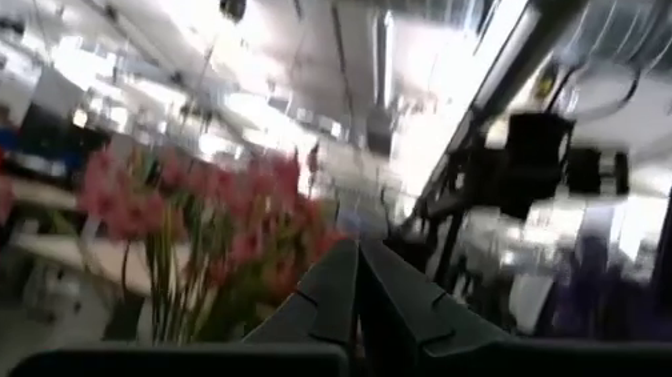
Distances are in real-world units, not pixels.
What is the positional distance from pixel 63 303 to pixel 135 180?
3925 mm

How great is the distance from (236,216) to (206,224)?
0.114 feet

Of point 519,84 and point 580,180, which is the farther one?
point 519,84

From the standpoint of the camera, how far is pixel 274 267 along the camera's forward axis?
38.2 cm

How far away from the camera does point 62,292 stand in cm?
361.5

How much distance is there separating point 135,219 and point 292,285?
0.523ft

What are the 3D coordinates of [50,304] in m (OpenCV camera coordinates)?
(-2.367, 0.960, 3.465)

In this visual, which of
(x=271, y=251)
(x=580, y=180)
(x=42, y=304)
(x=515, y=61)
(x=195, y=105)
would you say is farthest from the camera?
(x=195, y=105)

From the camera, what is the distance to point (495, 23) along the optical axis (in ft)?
7.986

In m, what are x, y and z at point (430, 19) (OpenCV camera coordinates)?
(0.549, -0.995, 2.540)

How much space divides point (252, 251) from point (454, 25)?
251.9 cm

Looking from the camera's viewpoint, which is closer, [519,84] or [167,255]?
[167,255]

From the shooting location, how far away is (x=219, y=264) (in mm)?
405

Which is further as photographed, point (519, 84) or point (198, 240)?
point (519, 84)

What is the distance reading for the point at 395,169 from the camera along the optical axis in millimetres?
4958

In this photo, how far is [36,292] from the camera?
3484mm

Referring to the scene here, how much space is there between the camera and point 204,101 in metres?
4.975

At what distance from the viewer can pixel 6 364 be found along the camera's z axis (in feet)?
7.771

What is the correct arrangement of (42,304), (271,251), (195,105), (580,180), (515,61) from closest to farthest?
(271,251) → (580,180) → (515,61) → (42,304) → (195,105)

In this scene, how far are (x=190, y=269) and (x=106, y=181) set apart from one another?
0.115 m

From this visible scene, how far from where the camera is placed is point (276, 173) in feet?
1.320

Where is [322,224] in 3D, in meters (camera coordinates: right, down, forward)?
(-0.014, 0.033, 0.401)

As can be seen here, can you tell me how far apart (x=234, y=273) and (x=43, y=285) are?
13.224 ft
